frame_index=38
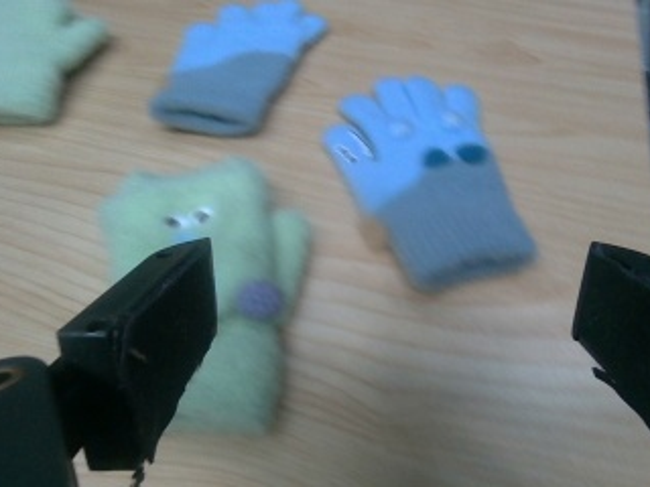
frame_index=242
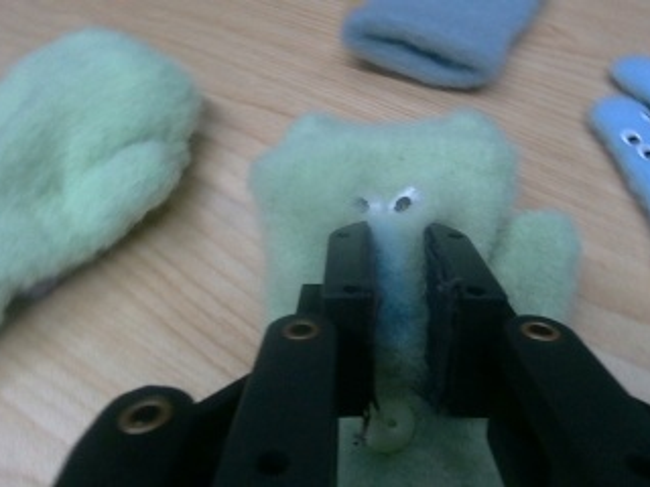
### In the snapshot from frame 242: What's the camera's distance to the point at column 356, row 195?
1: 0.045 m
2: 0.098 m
2

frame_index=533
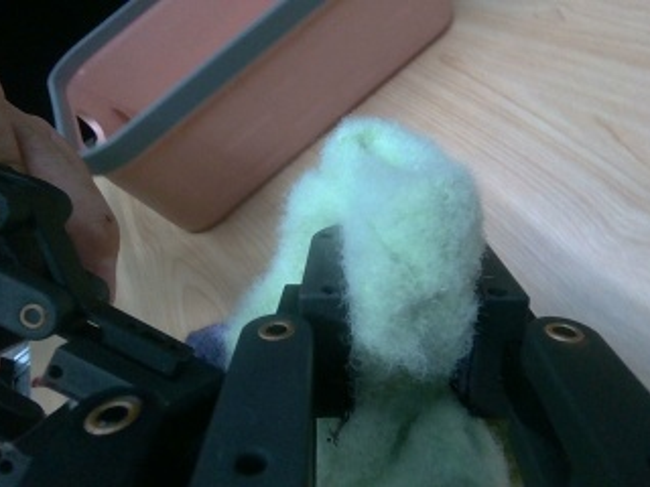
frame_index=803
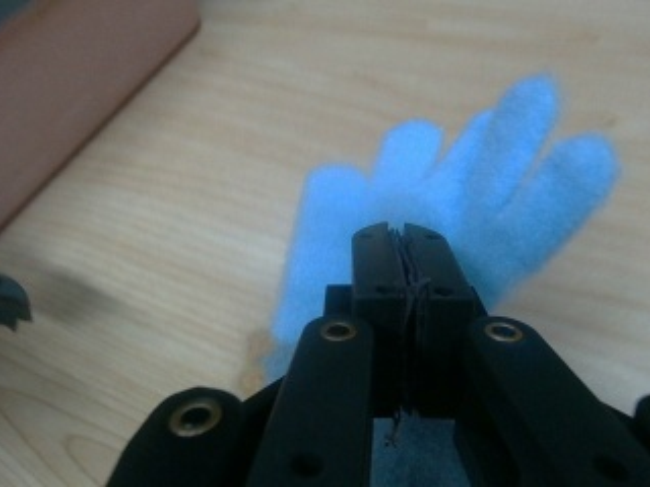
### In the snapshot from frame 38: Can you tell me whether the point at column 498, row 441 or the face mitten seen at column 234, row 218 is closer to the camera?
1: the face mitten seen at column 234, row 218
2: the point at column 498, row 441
2

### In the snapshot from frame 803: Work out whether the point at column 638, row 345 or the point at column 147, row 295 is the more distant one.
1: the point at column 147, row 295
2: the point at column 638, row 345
1

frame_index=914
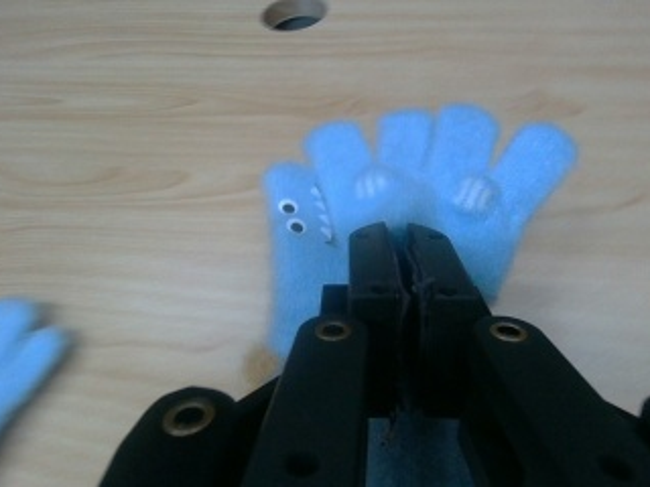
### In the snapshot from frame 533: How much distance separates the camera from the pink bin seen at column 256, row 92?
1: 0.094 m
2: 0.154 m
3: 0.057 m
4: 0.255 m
4

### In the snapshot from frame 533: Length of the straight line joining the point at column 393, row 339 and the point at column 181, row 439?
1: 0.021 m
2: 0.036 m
2

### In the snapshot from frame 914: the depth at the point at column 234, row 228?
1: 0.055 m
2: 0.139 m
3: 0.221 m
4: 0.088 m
3

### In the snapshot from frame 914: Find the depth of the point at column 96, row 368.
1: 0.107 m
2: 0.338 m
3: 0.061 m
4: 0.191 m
4

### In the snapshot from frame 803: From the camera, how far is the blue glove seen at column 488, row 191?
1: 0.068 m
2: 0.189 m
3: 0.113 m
2

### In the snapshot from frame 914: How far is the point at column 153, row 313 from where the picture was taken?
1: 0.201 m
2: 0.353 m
1

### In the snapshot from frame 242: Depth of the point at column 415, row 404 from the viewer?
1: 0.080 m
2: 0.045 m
1

